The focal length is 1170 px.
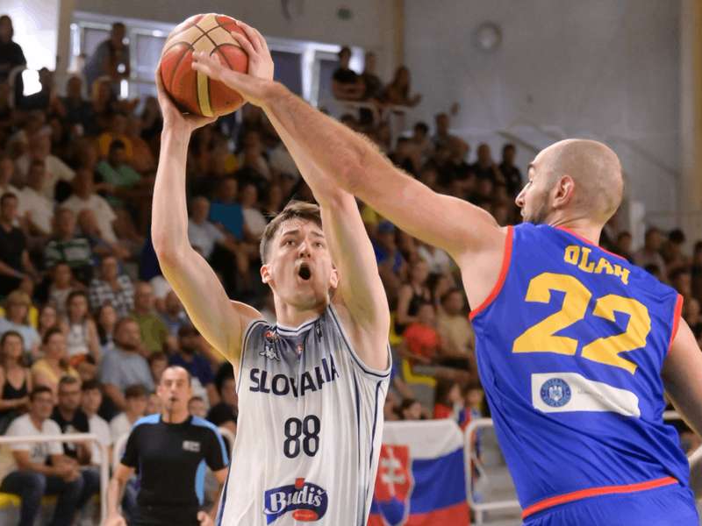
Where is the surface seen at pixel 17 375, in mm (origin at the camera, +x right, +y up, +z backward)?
(-2387, -808, -8416)

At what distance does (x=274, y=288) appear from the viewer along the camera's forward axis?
12.3 feet

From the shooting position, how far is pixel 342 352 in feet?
11.8

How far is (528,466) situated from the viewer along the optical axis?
2887 mm

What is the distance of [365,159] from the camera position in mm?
2851

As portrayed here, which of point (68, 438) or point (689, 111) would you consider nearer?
point (68, 438)

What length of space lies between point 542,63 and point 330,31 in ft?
10.7

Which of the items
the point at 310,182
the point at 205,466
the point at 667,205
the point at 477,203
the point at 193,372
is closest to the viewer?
the point at 310,182

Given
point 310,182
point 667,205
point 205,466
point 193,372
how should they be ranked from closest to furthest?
point 310,182
point 205,466
point 193,372
point 667,205

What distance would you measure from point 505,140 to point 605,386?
1485cm

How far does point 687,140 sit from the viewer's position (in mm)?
16484

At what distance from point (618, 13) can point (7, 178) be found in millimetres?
10110

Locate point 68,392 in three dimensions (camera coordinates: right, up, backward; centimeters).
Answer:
(-202, -93, -840)

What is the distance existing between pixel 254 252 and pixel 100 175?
1743 mm

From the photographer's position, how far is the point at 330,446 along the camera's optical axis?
3523mm

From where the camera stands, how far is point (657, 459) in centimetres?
290

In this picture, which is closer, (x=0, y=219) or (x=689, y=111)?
(x=0, y=219)

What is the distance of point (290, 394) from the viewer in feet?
11.8

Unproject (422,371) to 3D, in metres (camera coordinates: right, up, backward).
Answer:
(0.67, -1.02, -11.01)

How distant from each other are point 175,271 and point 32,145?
7.69 meters

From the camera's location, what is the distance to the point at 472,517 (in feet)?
31.1

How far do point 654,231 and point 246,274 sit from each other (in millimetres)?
6019
